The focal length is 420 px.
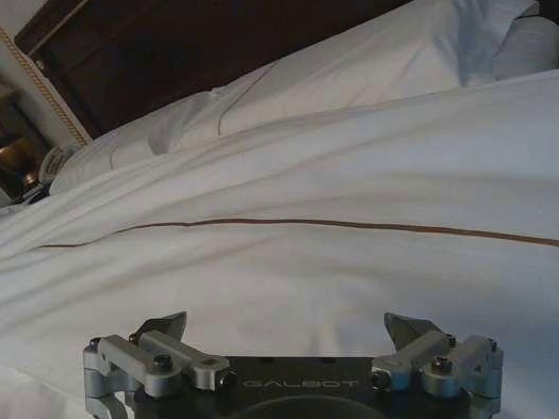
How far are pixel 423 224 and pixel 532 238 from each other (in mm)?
68

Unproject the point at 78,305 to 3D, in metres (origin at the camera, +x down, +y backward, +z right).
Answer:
(0.097, -0.409, -0.203)

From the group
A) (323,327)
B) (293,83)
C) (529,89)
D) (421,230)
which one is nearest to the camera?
(323,327)

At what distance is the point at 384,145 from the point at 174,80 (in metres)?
1.282

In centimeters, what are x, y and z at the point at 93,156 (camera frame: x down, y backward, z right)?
(-19.2, -148.5, -67.1)

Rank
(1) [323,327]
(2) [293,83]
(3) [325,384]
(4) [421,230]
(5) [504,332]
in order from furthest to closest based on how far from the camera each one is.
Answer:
(2) [293,83] → (4) [421,230] → (1) [323,327] → (5) [504,332] → (3) [325,384]

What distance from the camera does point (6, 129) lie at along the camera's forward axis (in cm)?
211.5

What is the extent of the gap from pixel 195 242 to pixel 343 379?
0.277 meters

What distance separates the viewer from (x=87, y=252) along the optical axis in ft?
1.573

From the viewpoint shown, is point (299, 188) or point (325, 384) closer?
point (325, 384)

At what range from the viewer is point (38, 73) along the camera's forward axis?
1944 millimetres

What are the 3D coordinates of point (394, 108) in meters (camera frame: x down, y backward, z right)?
(-0.099, -0.415, 0.113)

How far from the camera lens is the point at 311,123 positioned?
465 mm

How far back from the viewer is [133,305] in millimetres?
358

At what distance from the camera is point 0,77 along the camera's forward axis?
7.047 ft

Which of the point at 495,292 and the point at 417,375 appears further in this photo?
the point at 495,292

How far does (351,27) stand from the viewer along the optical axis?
1.068m

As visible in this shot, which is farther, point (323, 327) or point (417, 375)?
point (323, 327)

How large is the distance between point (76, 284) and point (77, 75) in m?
1.585

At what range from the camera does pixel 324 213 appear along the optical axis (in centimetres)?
34.1

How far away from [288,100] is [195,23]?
666 mm

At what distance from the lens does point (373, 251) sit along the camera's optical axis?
296 millimetres

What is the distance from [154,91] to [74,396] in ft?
4.605
